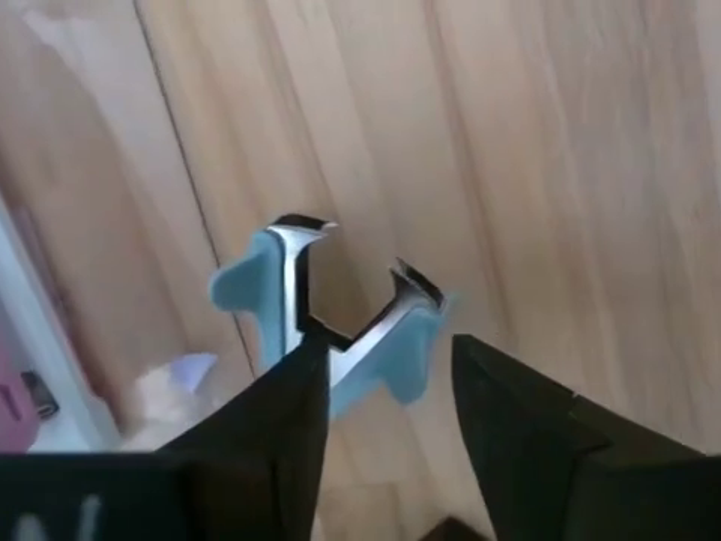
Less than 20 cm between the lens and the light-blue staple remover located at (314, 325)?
Yes

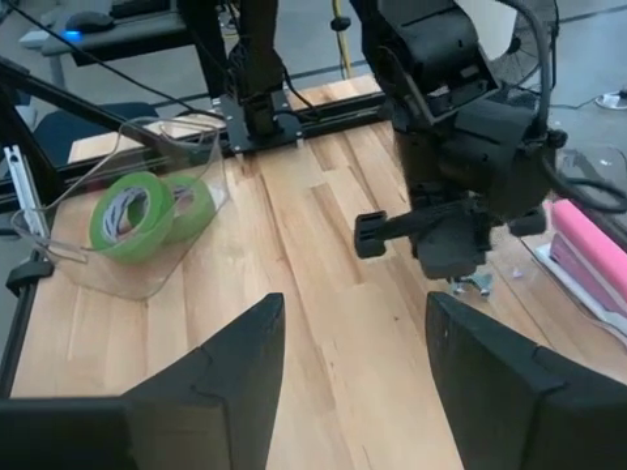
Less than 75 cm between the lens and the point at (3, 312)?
Yes

